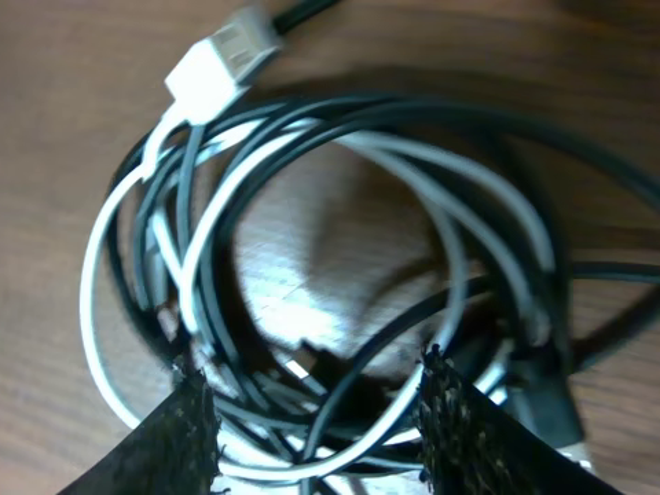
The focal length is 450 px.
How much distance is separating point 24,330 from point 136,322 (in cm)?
5.8

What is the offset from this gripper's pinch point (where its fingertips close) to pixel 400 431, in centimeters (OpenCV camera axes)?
(2.6, 1.8, 3.5)

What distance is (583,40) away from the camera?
4.52 inches

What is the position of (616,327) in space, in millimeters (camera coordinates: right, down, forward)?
(79, 22, 127)

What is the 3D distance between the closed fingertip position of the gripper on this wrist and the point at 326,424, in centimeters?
3.7

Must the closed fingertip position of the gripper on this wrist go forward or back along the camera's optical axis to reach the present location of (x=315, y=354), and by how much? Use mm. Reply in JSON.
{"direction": "forward", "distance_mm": 47}

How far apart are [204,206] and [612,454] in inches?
5.58

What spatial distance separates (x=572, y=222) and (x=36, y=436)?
201 millimetres

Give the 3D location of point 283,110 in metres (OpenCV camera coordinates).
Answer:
(-0.012, -0.036, 0.116)

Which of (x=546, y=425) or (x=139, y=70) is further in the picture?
(x=139, y=70)

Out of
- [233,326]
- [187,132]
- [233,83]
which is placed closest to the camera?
[233,83]

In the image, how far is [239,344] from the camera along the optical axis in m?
0.145

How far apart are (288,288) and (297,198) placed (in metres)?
0.028

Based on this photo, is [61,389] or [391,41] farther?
[61,389]

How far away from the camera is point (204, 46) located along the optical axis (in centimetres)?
9.4

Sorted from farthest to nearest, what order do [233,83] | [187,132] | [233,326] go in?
[233,326] > [187,132] > [233,83]

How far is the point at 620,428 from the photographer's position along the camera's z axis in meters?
0.132

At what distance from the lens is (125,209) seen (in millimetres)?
141

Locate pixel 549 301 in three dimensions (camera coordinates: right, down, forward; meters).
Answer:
(0.053, 0.013, 0.110)

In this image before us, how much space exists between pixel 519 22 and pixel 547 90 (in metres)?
0.019

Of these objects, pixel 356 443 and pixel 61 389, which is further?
pixel 61 389

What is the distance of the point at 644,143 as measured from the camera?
117 mm

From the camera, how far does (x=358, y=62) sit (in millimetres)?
123

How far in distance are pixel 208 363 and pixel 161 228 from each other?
0.044 m

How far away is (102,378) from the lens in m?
0.144

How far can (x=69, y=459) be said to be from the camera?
165 millimetres

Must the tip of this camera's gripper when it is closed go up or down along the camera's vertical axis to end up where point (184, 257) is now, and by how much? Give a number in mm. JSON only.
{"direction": "up", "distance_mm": 31}
